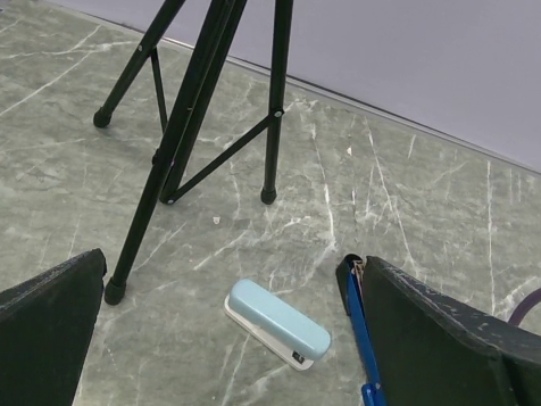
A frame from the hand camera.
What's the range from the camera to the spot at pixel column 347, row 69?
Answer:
70.6 centimetres.
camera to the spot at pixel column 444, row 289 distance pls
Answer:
56.9 centimetres.
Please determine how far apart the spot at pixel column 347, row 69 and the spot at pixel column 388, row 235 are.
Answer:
28.0 centimetres.
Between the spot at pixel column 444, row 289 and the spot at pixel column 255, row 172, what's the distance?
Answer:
28.2 centimetres.
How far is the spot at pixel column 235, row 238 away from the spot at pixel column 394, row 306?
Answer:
38.7 centimetres.
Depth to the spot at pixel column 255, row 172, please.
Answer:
56.3 centimetres.
